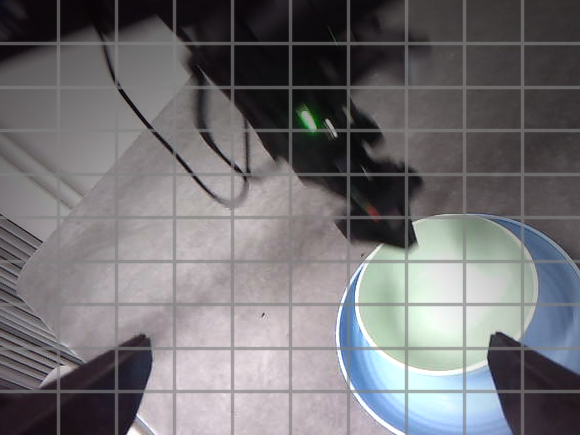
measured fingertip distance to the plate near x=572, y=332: 285mm.
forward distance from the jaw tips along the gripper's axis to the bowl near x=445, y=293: 252mm.
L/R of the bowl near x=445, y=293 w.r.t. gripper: Right.
